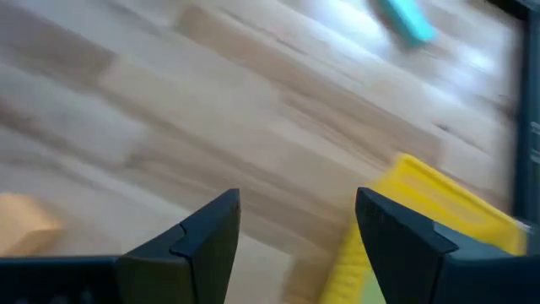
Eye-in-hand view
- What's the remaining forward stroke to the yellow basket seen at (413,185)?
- 9.2 cm in the pointing direction.
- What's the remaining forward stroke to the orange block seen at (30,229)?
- 3.1 cm in the pointing direction.
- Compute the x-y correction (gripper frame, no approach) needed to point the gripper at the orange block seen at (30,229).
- The gripper should go 14.7 cm left and 3.7 cm down.
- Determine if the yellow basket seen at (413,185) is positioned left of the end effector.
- no
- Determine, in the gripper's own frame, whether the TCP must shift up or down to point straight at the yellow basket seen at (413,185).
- You'd move down.
